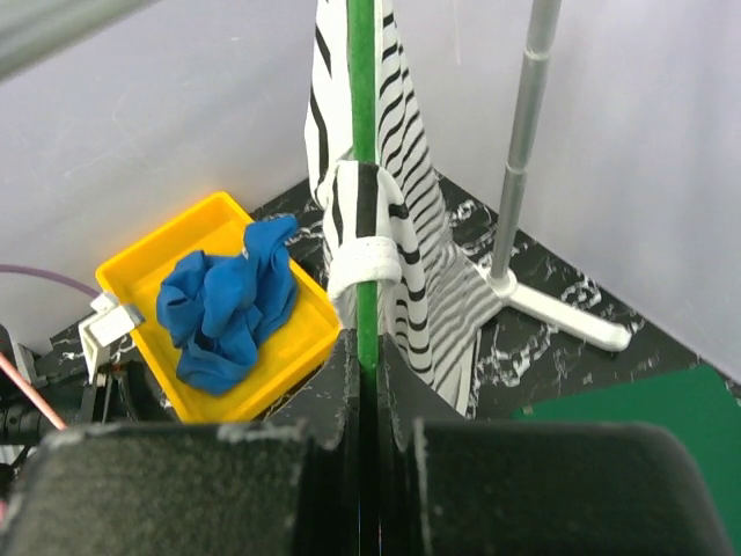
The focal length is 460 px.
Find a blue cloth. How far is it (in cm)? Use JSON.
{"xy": [222, 306], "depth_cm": 61.1}
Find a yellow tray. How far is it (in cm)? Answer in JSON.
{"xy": [212, 226], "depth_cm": 80.7}
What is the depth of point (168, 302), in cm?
59.1
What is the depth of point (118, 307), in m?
0.42
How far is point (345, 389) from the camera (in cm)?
9.7
